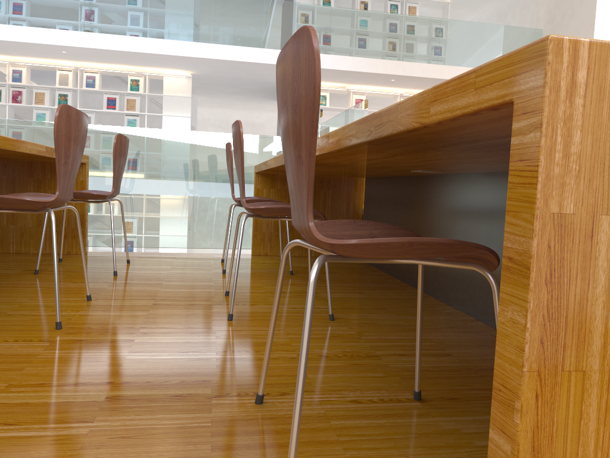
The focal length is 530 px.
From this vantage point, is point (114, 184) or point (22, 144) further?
point (114, 184)

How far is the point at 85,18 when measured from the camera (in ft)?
25.1

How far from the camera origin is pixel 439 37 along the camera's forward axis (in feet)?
28.2

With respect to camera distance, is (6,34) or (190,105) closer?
(6,34)

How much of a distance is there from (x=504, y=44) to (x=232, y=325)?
8.57m

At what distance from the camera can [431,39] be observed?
28.1 feet

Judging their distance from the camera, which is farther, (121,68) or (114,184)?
(121,68)

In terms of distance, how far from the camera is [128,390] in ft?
3.85

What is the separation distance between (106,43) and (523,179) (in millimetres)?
8203

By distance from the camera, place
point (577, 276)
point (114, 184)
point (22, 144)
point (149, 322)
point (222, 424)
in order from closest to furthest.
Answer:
1. point (577, 276)
2. point (222, 424)
3. point (149, 322)
4. point (22, 144)
5. point (114, 184)

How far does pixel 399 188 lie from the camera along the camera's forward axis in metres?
2.88

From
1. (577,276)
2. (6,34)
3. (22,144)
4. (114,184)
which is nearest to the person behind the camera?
(577,276)

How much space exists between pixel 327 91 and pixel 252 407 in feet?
29.2

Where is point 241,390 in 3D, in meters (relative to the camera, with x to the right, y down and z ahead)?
(-0.14, 0.37, 1.20)

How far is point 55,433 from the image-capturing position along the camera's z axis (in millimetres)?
964

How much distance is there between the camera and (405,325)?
1.86 m

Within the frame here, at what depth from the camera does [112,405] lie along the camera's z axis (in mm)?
1093

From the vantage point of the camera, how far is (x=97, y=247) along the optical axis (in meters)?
9.33

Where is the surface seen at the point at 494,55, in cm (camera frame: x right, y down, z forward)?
(314, -288, 877)

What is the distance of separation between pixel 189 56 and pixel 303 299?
6.54 metres

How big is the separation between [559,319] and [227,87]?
10285mm

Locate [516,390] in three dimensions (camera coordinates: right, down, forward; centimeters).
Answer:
(19, 15, 48)

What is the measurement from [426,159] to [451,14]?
11284 mm
